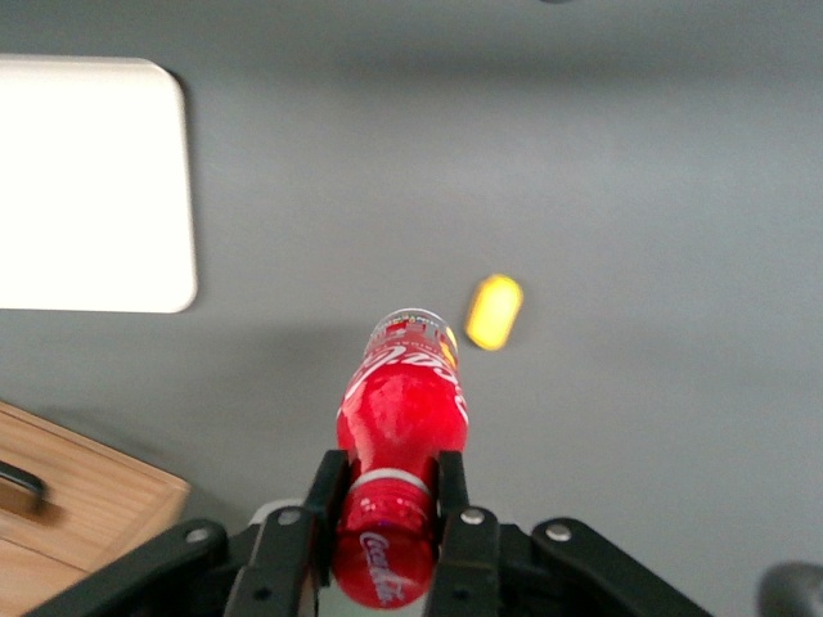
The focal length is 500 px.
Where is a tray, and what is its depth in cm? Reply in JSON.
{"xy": [97, 180], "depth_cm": 54.5}
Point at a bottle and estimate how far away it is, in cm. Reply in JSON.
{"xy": [400, 417], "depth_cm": 15.7}
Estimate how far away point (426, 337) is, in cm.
22.0
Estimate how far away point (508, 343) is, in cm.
58.6
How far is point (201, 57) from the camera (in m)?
0.522
